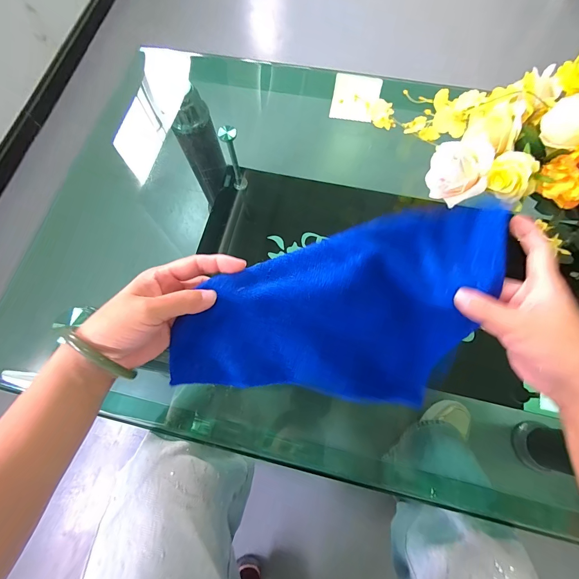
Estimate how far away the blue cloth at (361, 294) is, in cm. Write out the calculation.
Edge pixels: (196, 287), (501, 287)
Actual size ≈ 29.6 cm
Apparent size = 501 - 196 = 305 px
Focal length ≈ 320 px
Distance = focal length * actual size / apparent size = 320 * 29.6 / 305 = 31.1 cm
